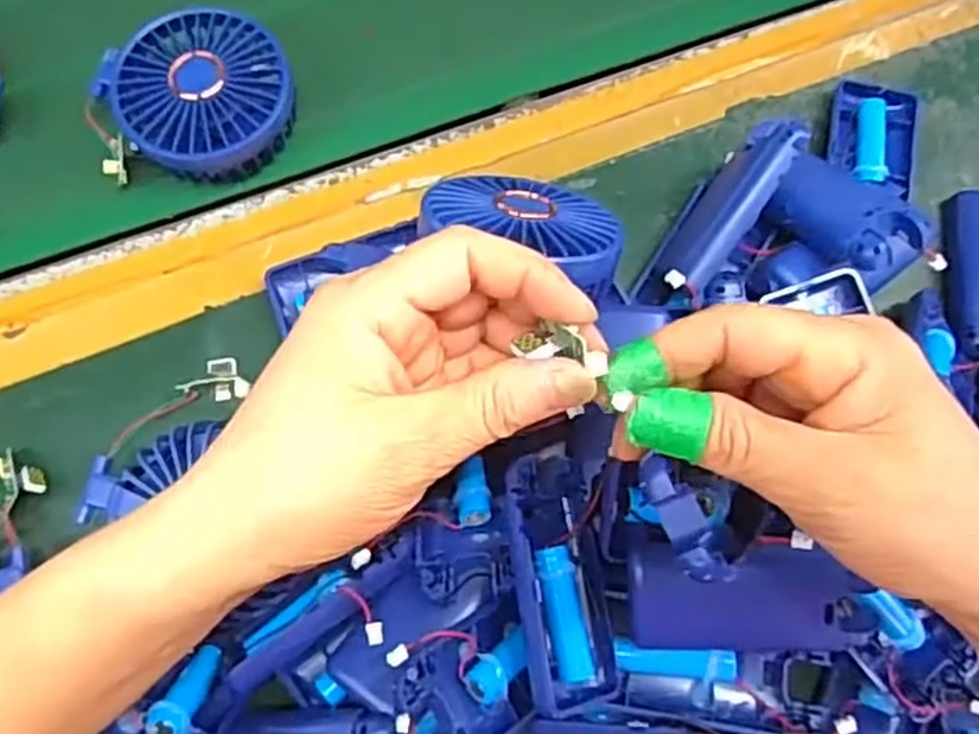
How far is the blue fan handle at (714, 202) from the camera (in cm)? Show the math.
Opposite edges: (786, 120), (659, 304)
Real span: about 10.5 cm
Apparent span = sqrt((786 - 659)^2 + (304 - 120)^2) = 224 px
Focal length: about 830 px
Distance = focal length * real span / apparent span = 830 * 10.5 / 224 = 38.9 cm
